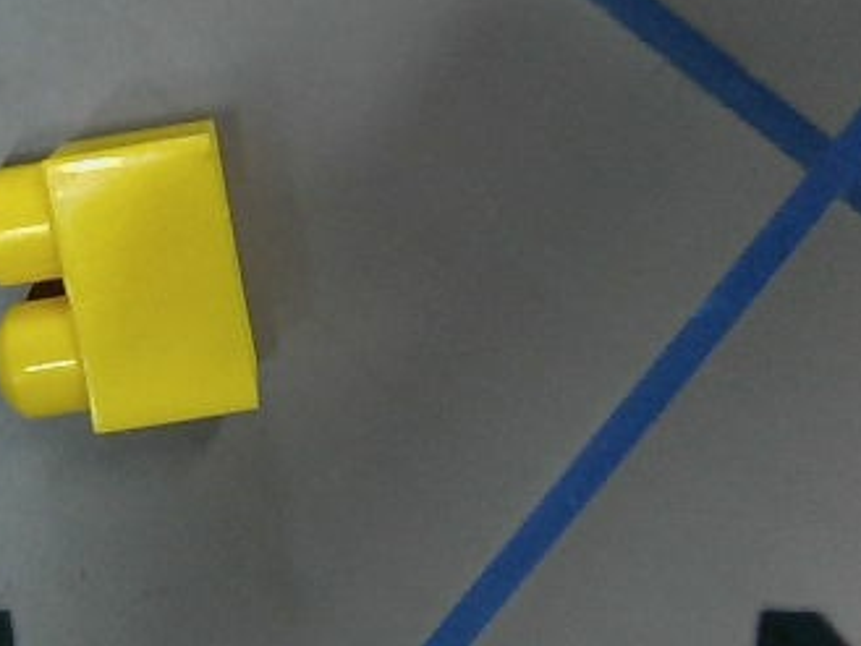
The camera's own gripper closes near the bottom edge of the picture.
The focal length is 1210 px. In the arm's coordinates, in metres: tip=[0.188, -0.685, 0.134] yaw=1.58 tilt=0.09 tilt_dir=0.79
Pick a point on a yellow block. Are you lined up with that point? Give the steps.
Yellow block: at (121, 215)
Where the gripper would land: (318, 339)
Gap right in the picture: about -0.044 m
Gap up in the picture: about 0.037 m
Picture right, in the arm's axes = (cos(yaw), sin(yaw)) = (cos(1.58), sin(1.58)) = (-0.009, 1.000)
Picture up, in the arm's axes = (-sin(yaw), cos(yaw)) = (-1.000, -0.009)
Move = gap right * picture right + gap up * picture up = -0.044 * (-0.009, 1.000) + 0.037 * (-1.000, -0.009) = (-0.037, -0.044) m
Goal = tip + move = (0.188, -0.685) + (-0.037, -0.044) = (0.151, -0.729) m
Length of the move = sqrt((-0.037)^2 + (-0.044)^2) = 0.057 m
Lined up (within 0.02 m)? 0.057 >= 0.02, so no
